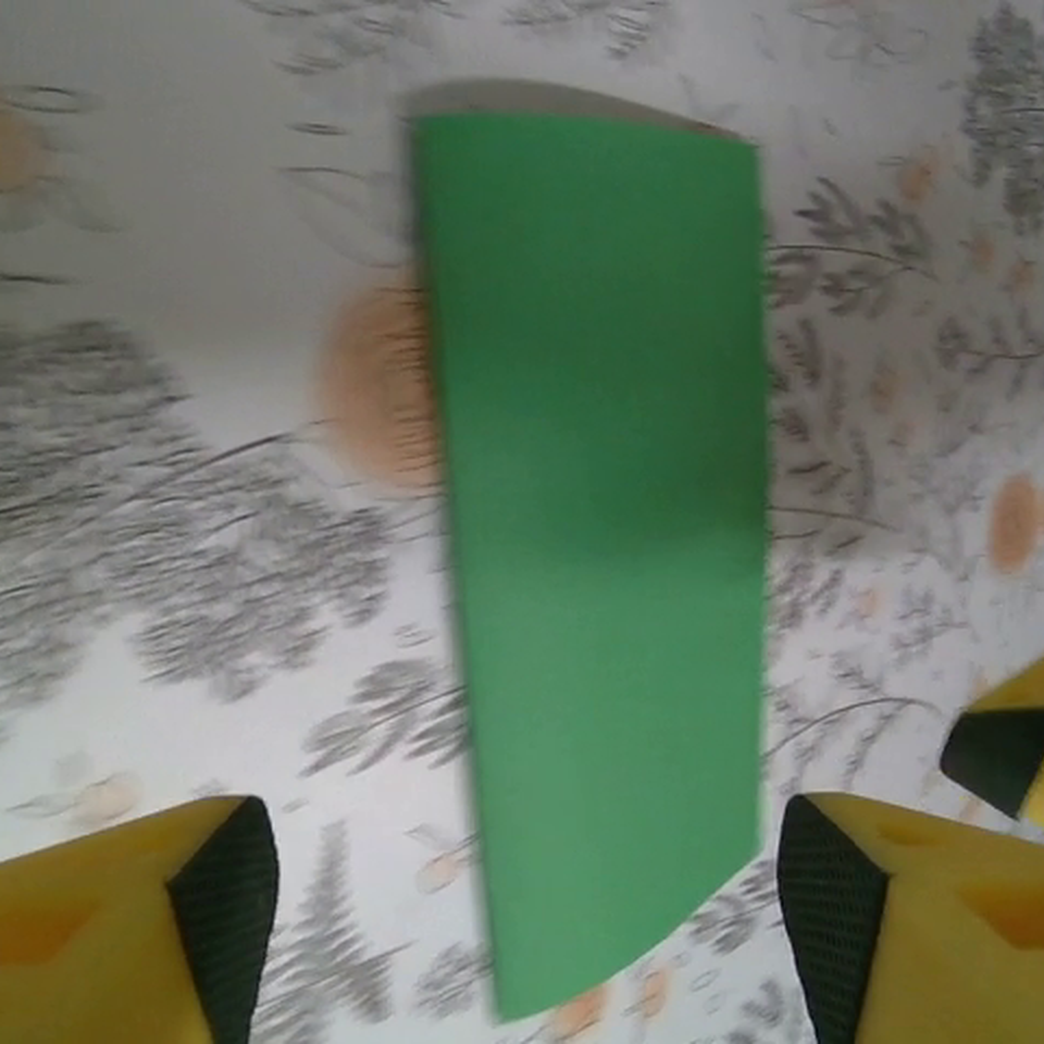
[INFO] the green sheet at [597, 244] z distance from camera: 18.6 cm.
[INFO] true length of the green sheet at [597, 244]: 20.6 cm.
